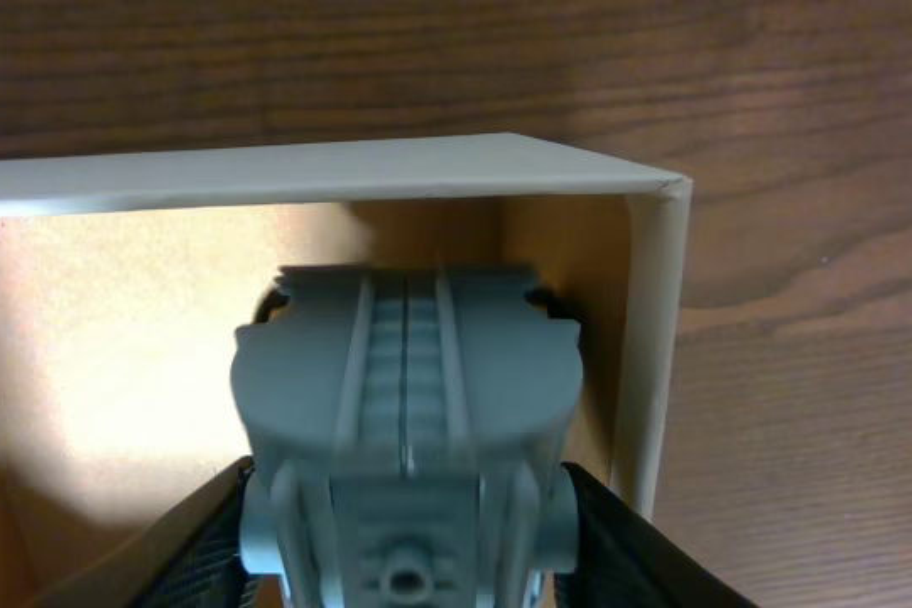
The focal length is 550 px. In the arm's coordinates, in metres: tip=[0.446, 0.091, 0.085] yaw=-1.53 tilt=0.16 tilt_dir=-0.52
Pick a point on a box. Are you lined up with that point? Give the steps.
Box: at (95, 301)
Where the gripper would land: (406, 502)
Error right in the image ≈ -0.095 m
Error up in the image ≈ 0.008 m
Image right, in the arm's axes = (cos(yaw), sin(yaw)) = (cos(-1.53), sin(-1.53)) = (0.041, -0.999)
Image up, in the arm's axes = (-sin(yaw), cos(yaw)) = (0.999, 0.041)
Move = error right × image right + error up × image up = -0.095 × (0.041, -0.999) + 0.008 × (0.999, 0.041) = (0.004, 0.095) m
Target = tip + move = (0.446, 0.091) + (0.004, 0.095) = (0.450, 0.186) m
Length of the move = √(0.004² + 0.095²) = 0.095 m
Lined up (within 0.02 m)? 0.095 ≥ 0.02, so no
